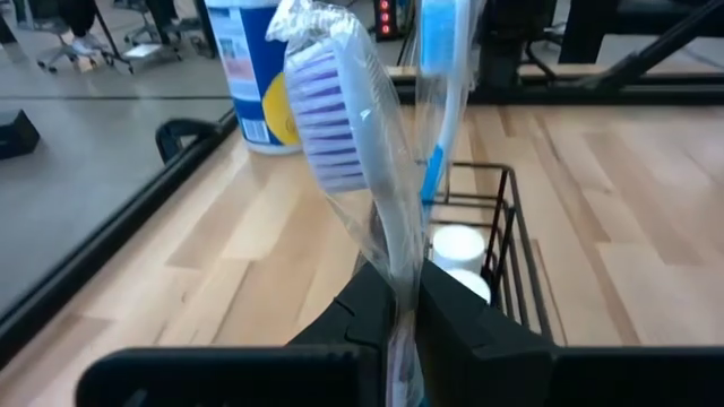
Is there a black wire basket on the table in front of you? Yes, a black wire basket is sitting on the table.
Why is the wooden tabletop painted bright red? It isn't red; it's light brown wood.
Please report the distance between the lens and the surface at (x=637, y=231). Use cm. 33.2 cm
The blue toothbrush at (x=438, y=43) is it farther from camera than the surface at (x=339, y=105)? yes
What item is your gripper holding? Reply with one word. Toothbrush
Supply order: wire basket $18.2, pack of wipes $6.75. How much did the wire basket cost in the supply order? The wire basket cost $18.2.
